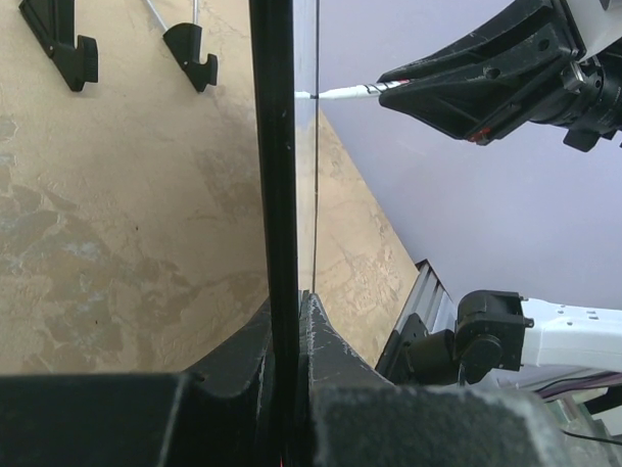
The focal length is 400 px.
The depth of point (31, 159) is 253 mm.
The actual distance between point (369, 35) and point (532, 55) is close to 492 mm.
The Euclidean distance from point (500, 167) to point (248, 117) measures 432 mm.
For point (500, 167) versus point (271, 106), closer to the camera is point (271, 106).
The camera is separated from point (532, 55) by 254 mm.
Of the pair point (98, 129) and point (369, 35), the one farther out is point (369, 35).
